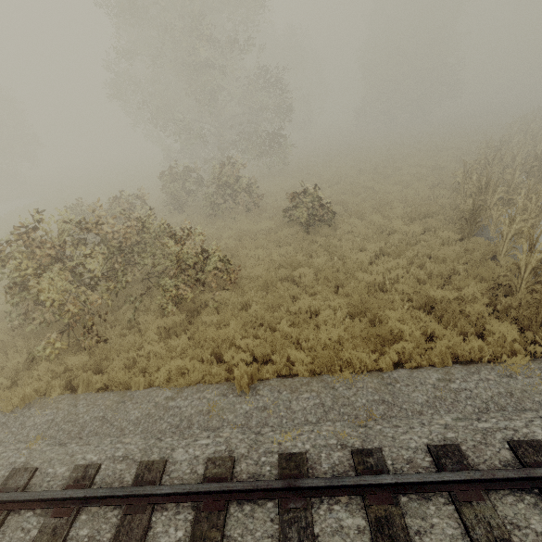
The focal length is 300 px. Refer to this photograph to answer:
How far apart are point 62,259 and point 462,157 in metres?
24.2

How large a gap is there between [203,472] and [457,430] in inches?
145

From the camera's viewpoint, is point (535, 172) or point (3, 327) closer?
point (3, 327)

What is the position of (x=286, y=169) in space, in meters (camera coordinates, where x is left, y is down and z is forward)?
(-1.32, -8.72, 25.19)

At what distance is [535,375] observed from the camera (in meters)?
5.17

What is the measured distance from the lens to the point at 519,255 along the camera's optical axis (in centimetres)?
716

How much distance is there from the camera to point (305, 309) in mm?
7801

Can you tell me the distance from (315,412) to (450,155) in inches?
921

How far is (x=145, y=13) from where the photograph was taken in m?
16.5

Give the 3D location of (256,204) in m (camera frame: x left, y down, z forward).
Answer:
(0.81, -3.57, 15.71)

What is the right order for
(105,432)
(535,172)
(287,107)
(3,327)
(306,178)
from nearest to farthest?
(105,432), (3,327), (535,172), (306,178), (287,107)

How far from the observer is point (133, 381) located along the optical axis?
20.2 feet

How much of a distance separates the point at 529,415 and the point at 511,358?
1.74m

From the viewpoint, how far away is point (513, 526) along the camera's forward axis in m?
3.39

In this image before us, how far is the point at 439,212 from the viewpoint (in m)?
13.0

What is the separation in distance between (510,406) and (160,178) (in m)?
17.5

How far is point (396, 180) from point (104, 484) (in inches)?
731

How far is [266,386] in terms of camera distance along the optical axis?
223 inches

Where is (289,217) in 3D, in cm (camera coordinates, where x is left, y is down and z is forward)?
(-78, -232, 1273)

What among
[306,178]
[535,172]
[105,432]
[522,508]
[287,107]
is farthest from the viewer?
[287,107]

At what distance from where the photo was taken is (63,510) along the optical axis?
398 cm

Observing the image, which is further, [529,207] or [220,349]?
[529,207]

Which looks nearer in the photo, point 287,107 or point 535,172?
point 535,172
